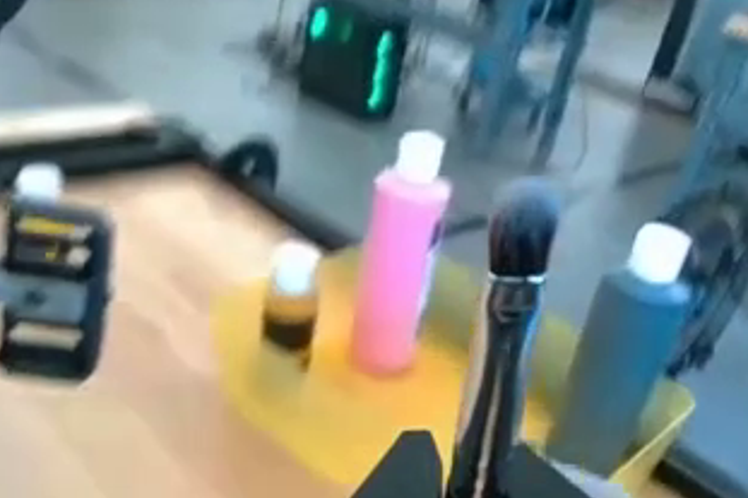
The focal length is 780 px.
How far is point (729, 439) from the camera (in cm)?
204.6
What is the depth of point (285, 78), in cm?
415.9
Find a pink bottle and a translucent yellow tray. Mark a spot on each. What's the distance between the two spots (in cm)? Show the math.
Pink bottle: pixel (410, 198), depth ≈ 49.0 cm
Translucent yellow tray: pixel (330, 410), depth ≈ 42.7 cm
Offset in the image plane ≈ 13.4 cm
Depth offset = 49.0 − 42.7 = 6.3 cm
Distance = √(offset in the image plane² + depth offset²) = √(13.4² + 6.3²) = 14.8 cm
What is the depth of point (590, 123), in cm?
441.0
